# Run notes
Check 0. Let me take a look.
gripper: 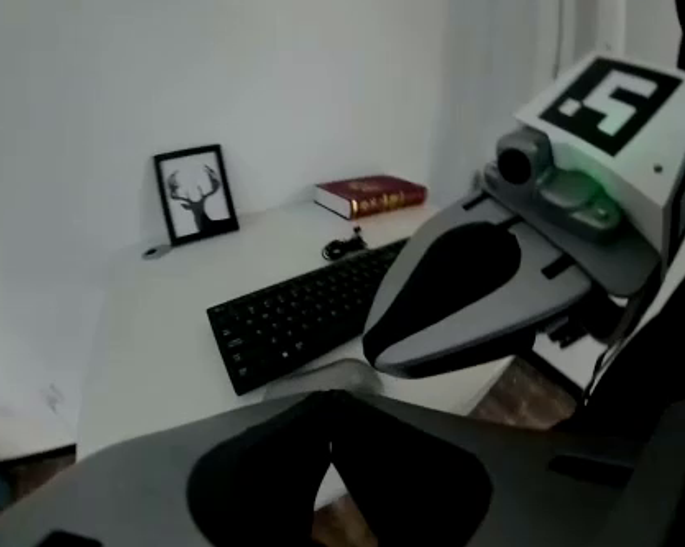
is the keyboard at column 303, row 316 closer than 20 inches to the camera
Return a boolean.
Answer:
true
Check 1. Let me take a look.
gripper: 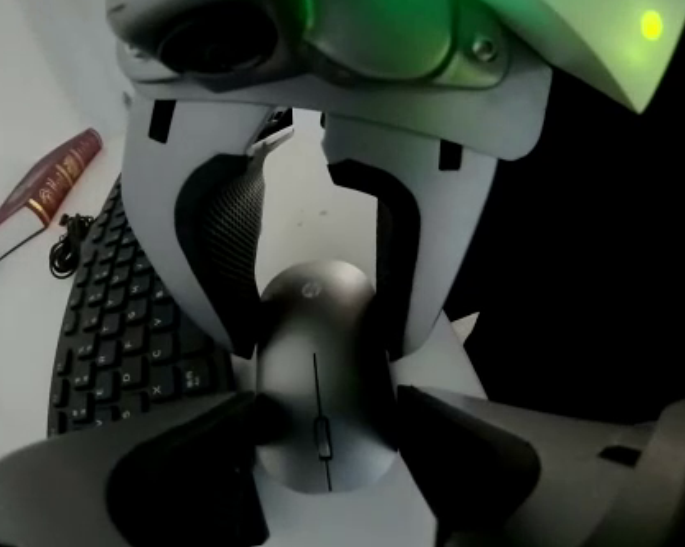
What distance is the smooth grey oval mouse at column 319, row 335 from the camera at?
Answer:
about 3.3 inches
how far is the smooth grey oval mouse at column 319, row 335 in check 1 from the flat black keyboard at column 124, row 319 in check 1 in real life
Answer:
about 5.2 inches
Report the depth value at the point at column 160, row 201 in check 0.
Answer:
about 16.9 inches
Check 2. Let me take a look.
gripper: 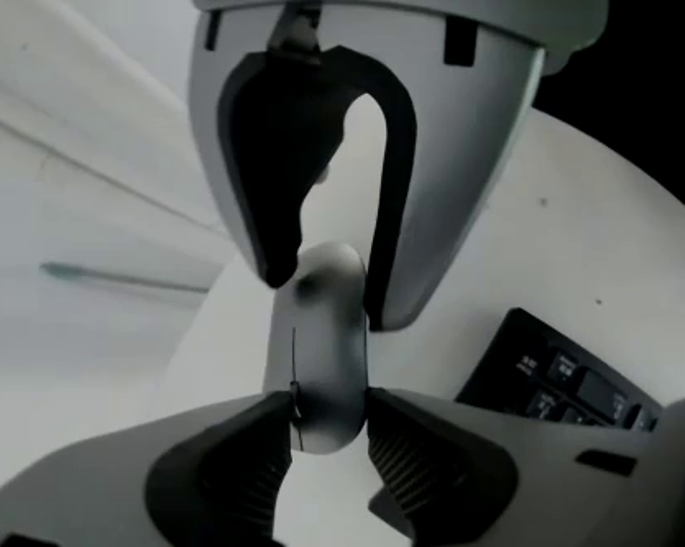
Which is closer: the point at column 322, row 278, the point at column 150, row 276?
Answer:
the point at column 322, row 278
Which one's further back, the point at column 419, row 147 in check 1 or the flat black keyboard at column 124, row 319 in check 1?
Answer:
the flat black keyboard at column 124, row 319 in check 1
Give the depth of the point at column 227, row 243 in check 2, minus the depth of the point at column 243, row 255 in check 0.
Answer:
7.1 inches
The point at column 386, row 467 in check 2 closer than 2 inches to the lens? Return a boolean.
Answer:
false
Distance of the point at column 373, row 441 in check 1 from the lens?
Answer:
about 2.8 inches
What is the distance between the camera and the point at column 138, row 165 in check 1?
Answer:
about 2.7 inches
